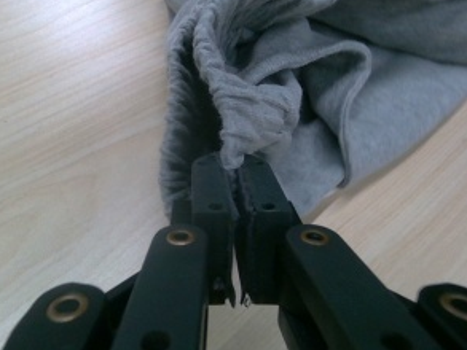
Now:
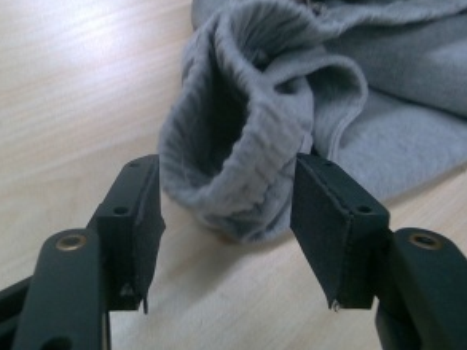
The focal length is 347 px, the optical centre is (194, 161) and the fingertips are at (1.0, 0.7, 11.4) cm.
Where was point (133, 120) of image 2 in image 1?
[142, 110]
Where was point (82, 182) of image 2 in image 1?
[98, 178]
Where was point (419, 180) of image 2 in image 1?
[419, 137]
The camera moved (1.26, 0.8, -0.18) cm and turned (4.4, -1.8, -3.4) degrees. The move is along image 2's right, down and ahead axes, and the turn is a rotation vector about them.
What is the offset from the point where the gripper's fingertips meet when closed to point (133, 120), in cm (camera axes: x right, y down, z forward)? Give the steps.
Match in image 1: (142, 110)
Lens distortion: small
Without the rotation = (142, 110) rotated by (-4.4, 1.8, 3.4) degrees = (156, 134)
Shift in x = 156 - 133 = 23 px
Pixels from centre = 156 - 194 = -38 px
Depth = (focal length · move right - pixels from centre · move ahead) / shift = (347 · 1.26 - (-38) · (-0.18)) / 23 = (437.22 - 6.84) / 23 = 430.38 / 23 = 18.7 cm
Right of the camera = (x - centre x) · depth / focal length = (133 - 194) · 18.7 / 347 = -3.3 cm
Down from the camera = (y - centre y) · depth / focal length = (120 - 161) · 18.7 / 347 = -2.2 cm
Offset = (right, down, depth) - fingertips = (-3.3, -2.2, 18.7) - (1.0, 0.7, 11.4) = (-4.3, -2.9, 7.3) cm
If I closed now, would that point be between the fingertips? no
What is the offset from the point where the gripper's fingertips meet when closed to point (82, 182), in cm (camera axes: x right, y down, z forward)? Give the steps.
Match in image 1: (98, 178)
Lens distortion: small
Without the rotation = (98, 178) rotated by (-4.4, 1.8, 3.4) degrees = (107, 199)
Shift in x = 107 - 82 = 25 px
Pixels from centre = 107 - 194 = -87 px
Depth = (focal length · move right - pixels from centre · move ahead) / shift = (347 · 1.26 - (-87) · (-0.18)) / 25 = (437.22 - 15.66) / 25 = 421.56 / 25 = 16.9 cm
Right of the camera = (x - centre x) · depth / focal length = (82 - 194) · 16.9 / 347 = -5.5 cm
Down from the camera = (y - centre y) · depth / focal length = (182 - 161) · 16.9 / 347 = 1.0 cm
Offset = (right, down, depth) - fingertips = (-5.5, 1.0, 16.9) - (1.0, 0.7, 11.4) = (-6.5, 0.3, 5.5) cm
If I closed now, would that point be between the fingertips? no
